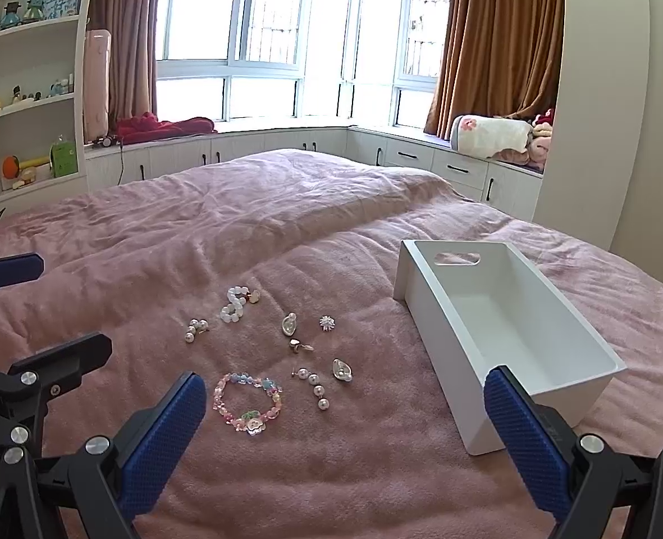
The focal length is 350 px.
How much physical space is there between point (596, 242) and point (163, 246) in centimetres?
150.2

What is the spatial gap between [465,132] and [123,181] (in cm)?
178.0

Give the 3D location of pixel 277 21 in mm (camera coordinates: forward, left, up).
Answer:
(2236, 458, 1996)

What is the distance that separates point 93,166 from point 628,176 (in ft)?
7.46

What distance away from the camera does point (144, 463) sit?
0.227 feet

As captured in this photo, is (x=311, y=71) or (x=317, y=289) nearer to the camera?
(x=317, y=289)

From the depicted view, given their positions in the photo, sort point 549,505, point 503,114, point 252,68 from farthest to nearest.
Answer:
point 252,68
point 503,114
point 549,505

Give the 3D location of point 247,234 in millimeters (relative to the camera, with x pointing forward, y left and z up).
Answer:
(596, 149, 62)

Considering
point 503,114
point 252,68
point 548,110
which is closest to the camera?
point 548,110

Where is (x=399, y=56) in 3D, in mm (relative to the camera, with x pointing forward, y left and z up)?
(2435, -550, 1774)

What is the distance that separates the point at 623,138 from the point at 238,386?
1.49m

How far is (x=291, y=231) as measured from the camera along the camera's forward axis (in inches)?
24.74

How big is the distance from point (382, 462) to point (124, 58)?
2.09m

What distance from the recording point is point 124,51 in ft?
4.43

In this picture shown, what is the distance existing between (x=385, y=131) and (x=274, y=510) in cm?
227.9

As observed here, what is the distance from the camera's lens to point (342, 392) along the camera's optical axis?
1.182ft

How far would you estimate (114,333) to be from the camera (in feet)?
1.22

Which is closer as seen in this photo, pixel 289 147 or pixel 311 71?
pixel 289 147

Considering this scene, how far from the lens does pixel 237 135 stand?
5.754 feet

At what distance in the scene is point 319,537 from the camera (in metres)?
0.22

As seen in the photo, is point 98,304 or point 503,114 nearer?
point 98,304

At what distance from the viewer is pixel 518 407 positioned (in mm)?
84

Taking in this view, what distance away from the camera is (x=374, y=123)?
276.2 cm
